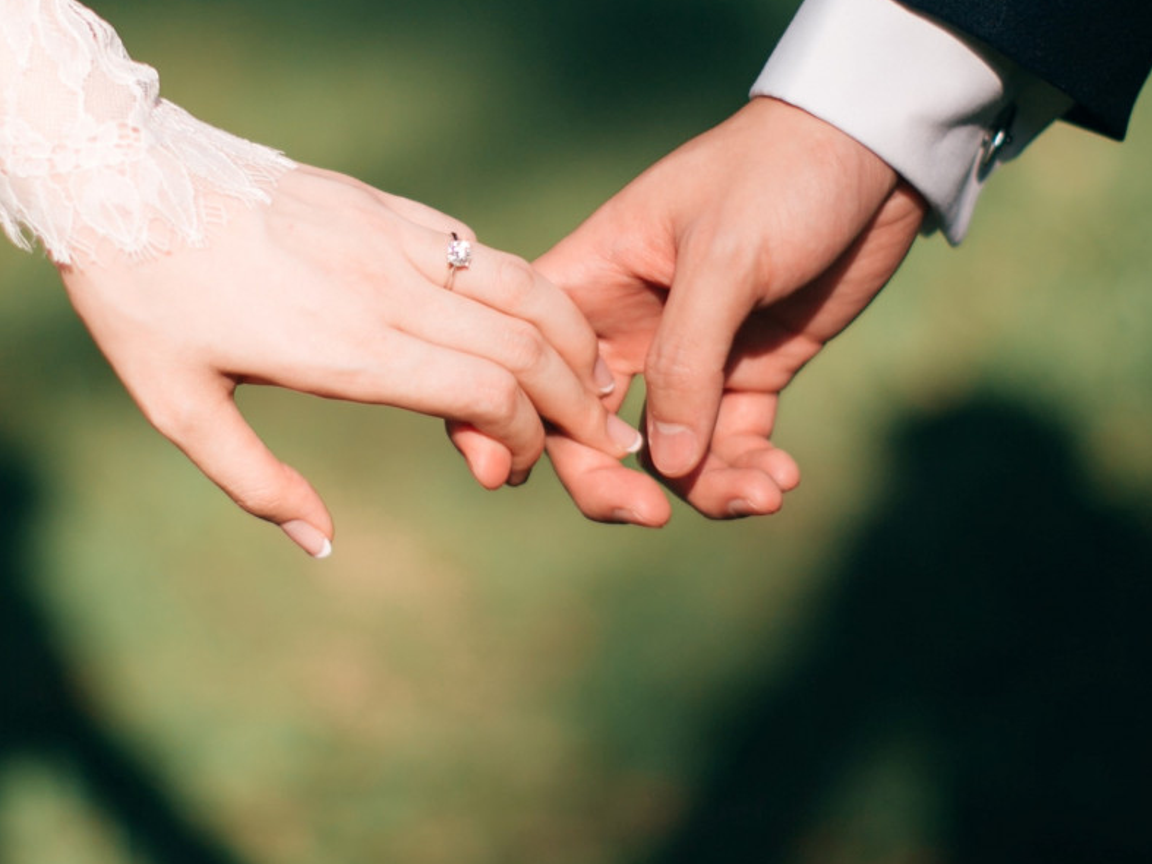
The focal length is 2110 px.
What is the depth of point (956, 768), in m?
0.694
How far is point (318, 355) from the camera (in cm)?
55.5
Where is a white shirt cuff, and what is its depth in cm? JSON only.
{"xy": [909, 92], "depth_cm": 58.8}
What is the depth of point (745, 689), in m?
0.726
